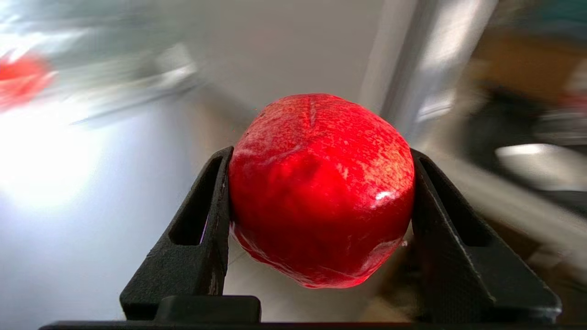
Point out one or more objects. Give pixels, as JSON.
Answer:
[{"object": "round red toy fruit", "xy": [321, 192]}]

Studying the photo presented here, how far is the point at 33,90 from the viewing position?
16.83 inches
